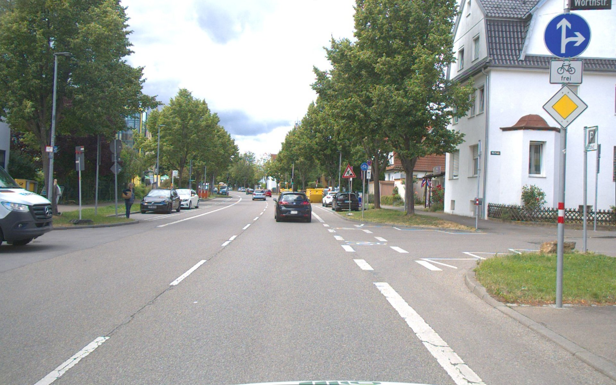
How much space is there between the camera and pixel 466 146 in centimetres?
3005

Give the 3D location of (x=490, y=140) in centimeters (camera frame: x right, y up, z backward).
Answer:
(915, 241, -2671)

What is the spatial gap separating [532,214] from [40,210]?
2207cm

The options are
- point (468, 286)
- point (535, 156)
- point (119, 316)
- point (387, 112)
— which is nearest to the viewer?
point (119, 316)

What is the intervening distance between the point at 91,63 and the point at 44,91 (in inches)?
85.3

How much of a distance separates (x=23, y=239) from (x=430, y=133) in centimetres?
1878

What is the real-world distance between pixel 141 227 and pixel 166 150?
26484mm

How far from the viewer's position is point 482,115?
27694mm

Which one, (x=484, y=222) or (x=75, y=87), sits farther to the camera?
(x=484, y=222)

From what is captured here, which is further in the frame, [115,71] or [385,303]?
[115,71]

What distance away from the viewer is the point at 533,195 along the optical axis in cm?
2489

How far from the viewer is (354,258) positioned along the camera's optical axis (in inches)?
467

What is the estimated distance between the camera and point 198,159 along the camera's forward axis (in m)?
61.2

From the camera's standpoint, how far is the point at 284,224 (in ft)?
77.5

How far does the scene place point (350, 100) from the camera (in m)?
25.4

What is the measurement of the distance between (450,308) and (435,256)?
5.88 m

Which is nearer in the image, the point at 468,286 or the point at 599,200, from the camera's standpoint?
the point at 468,286

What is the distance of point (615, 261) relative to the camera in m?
11.2

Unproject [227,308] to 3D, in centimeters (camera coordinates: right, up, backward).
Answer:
(-113, -149, -682)

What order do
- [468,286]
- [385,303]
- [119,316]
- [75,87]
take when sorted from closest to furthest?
[119,316]
[385,303]
[468,286]
[75,87]

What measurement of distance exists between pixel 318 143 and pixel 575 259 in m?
53.5

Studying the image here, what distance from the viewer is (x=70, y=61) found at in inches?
814

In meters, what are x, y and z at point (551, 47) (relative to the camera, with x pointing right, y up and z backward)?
(3.21, 1.82, -6.98)
